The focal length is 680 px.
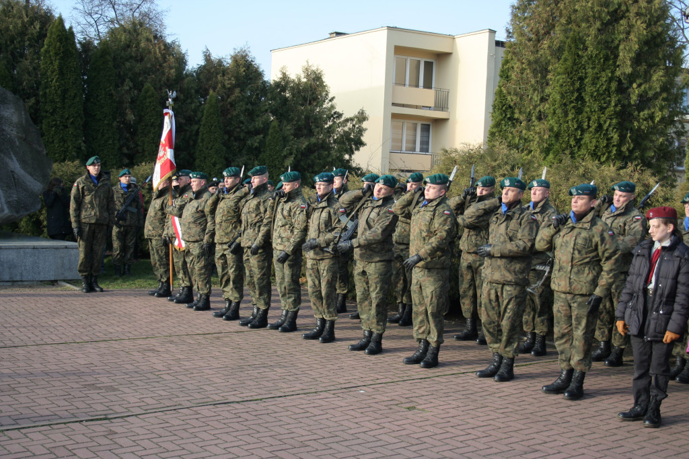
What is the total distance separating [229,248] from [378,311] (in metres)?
2.71

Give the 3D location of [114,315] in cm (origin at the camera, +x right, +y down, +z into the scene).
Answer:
(-327, 122, 963)

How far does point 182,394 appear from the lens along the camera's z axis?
593cm

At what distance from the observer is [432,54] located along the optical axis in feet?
101

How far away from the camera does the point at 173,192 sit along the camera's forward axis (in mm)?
12094

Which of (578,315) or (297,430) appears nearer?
(297,430)

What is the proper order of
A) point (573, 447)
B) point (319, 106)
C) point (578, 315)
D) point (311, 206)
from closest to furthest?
point (573, 447) → point (578, 315) → point (311, 206) → point (319, 106)

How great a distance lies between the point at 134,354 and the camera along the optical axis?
7363 millimetres

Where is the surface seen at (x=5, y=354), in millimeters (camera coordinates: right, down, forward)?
(-3560, 1309, 7113)

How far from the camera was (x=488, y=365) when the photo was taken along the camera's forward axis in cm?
745

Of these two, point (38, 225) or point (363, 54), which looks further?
point (363, 54)

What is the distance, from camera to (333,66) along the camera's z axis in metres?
31.8

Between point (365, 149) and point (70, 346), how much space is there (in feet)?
76.4

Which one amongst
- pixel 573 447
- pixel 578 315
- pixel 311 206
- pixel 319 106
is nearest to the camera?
pixel 573 447

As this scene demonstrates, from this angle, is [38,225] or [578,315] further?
[38,225]

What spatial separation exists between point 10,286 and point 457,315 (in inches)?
300

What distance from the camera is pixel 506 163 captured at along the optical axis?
13.5 metres

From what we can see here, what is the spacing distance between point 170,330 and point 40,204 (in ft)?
19.8

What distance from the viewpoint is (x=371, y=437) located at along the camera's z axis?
5031 millimetres

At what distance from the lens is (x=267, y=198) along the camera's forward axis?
30.1 feet

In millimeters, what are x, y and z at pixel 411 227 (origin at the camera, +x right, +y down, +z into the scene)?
(743, -26, 7523)

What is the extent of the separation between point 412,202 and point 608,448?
152 inches

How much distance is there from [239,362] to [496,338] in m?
2.68
